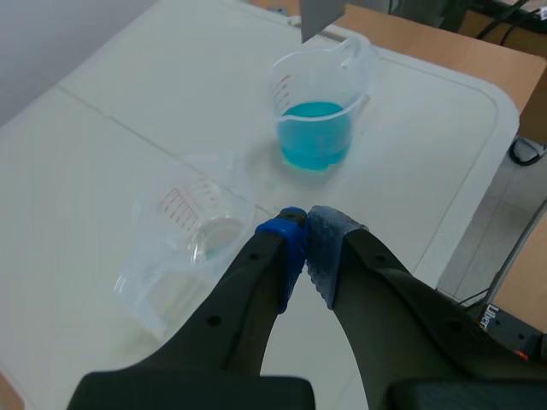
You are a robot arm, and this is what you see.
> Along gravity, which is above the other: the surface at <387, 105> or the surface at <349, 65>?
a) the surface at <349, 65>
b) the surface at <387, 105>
a
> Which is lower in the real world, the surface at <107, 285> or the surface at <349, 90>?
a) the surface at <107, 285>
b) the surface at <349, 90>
a
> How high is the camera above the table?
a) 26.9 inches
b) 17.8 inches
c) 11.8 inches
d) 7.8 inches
c
